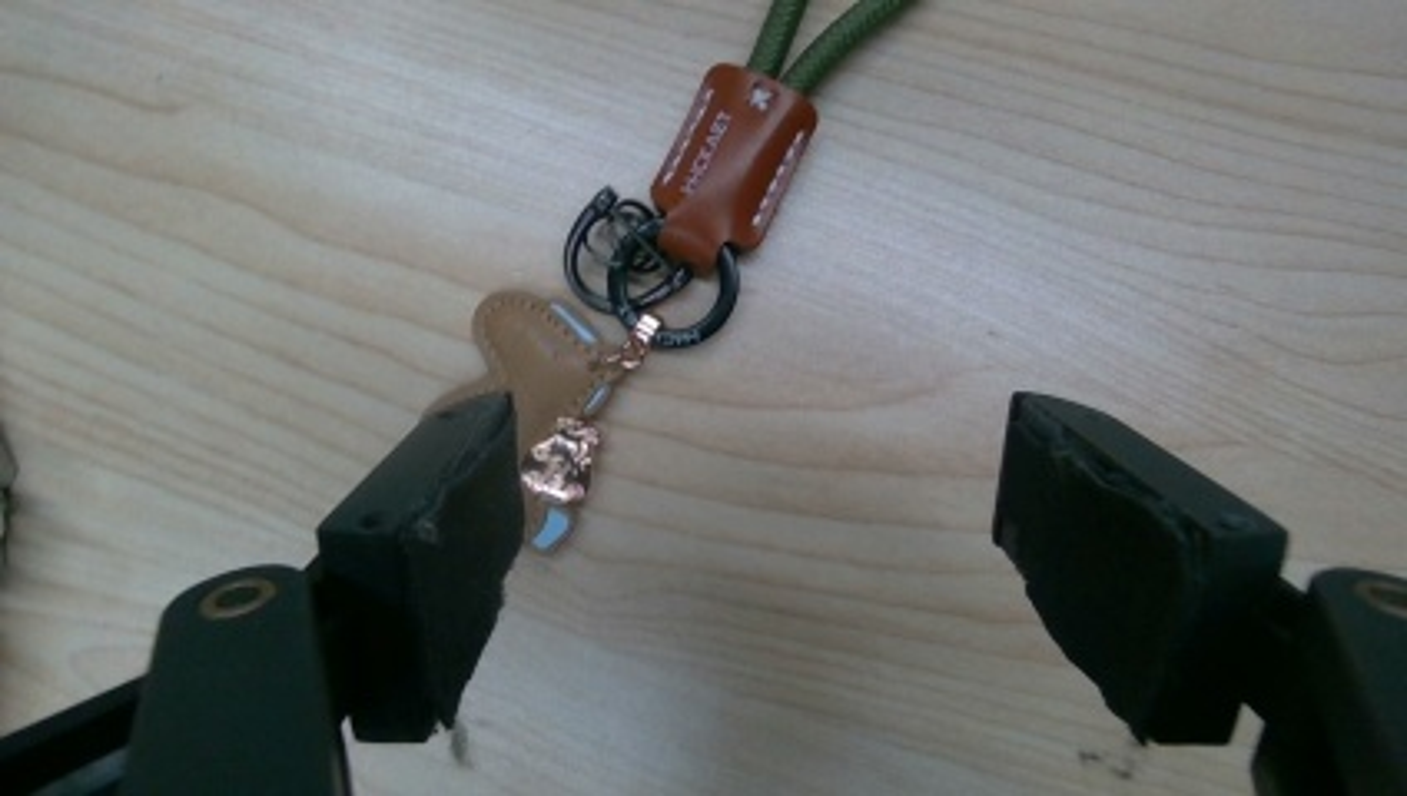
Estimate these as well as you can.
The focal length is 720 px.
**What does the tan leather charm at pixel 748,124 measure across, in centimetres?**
2.4 centimetres

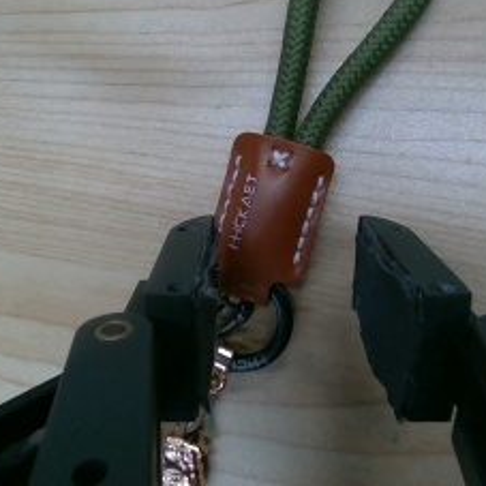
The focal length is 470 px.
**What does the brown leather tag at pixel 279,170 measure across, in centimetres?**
2.3 centimetres

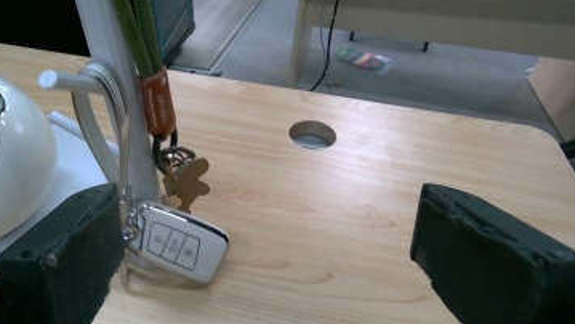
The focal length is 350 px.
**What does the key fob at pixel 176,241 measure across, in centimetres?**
3.8 centimetres

